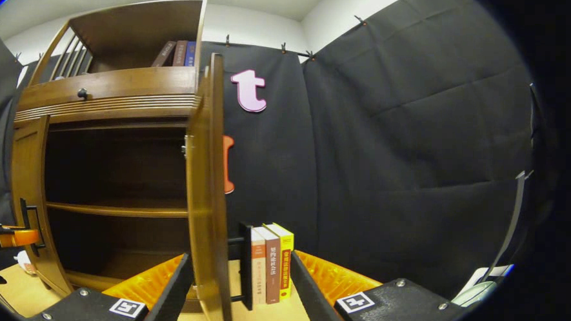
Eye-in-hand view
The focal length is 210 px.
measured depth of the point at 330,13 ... 1.757 metres
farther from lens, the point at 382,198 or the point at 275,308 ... the point at 382,198
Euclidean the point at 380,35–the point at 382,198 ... 0.898 metres
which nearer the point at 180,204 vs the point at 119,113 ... the point at 119,113
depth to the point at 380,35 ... 0.796 metres
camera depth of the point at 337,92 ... 1.133 metres
